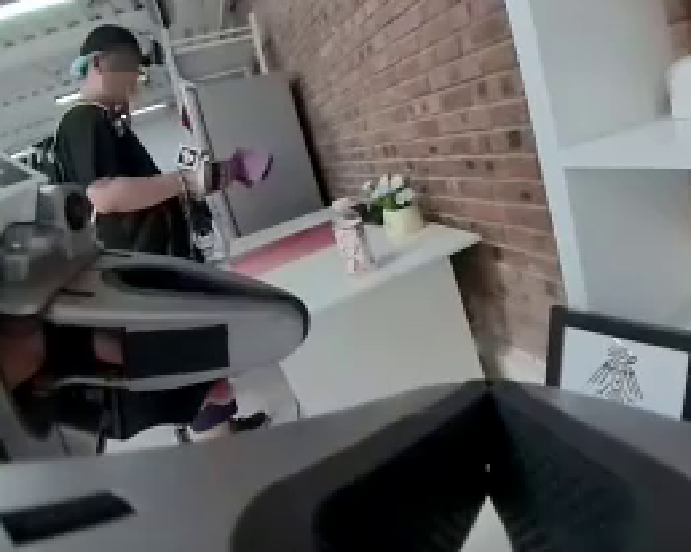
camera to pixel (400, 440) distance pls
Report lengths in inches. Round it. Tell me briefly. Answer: In this image, the depth of pixel (400, 440) is roughly 3 in.
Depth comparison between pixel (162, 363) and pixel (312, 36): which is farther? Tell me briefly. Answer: Between pixel (162, 363) and pixel (312, 36), the greater distance from the camera belongs to pixel (312, 36).
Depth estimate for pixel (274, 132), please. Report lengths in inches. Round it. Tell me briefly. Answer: The distance from the camera to pixel (274, 132) is 86 in.
